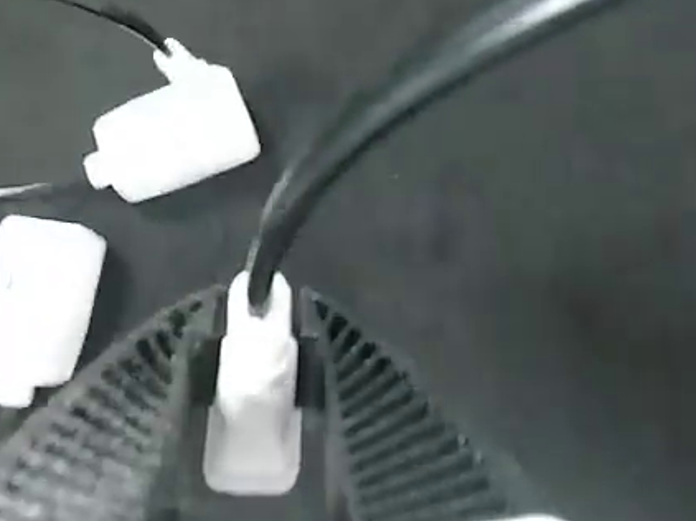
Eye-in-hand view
**Can you tell how far the small white two-prong plug at pixel <258, 394> is from the camera?**
11.8 cm

**camera distance: the white block at pixel <37, 284> less than the point at <246, 295>?**
No

**Tell me the depth offset from the point at <462, 327> to the point at <91, 83>.**
3.7 cm

**I'd like to know how much farther the point at <569, 38> is than the point at <500, 436> from where the camera is.**
3.4 cm

**Estimate how far the point at <112, 185> lies from the white block at pixel <37, 284> in the physical scene.**
4.1 cm

**i need the depth for the point at <294, 403>**
12.5 cm

**What's the camera depth reading for the point at <112, 185>?**
24.9 cm

